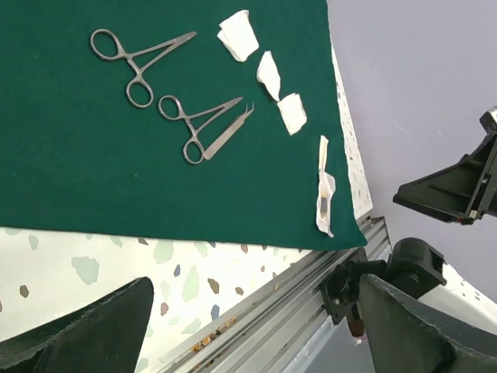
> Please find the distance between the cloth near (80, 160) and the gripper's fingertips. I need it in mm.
approx. 184 millimeters
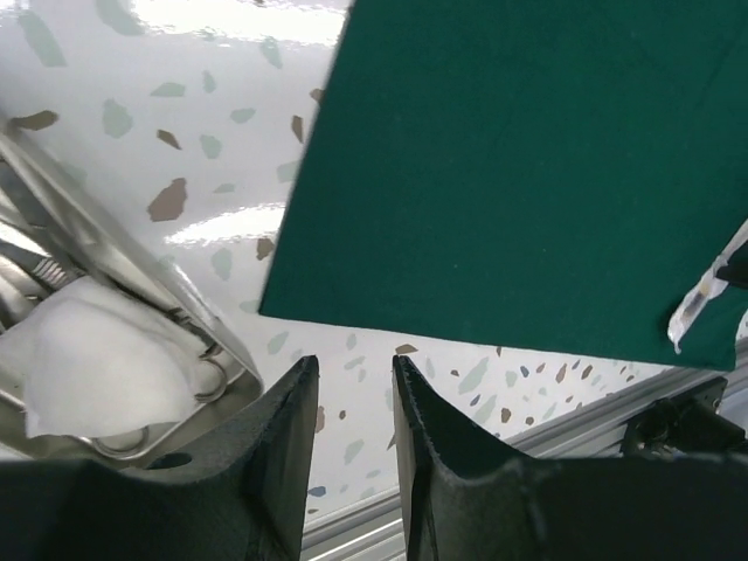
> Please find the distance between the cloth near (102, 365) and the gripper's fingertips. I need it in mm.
approx. 106 millimeters
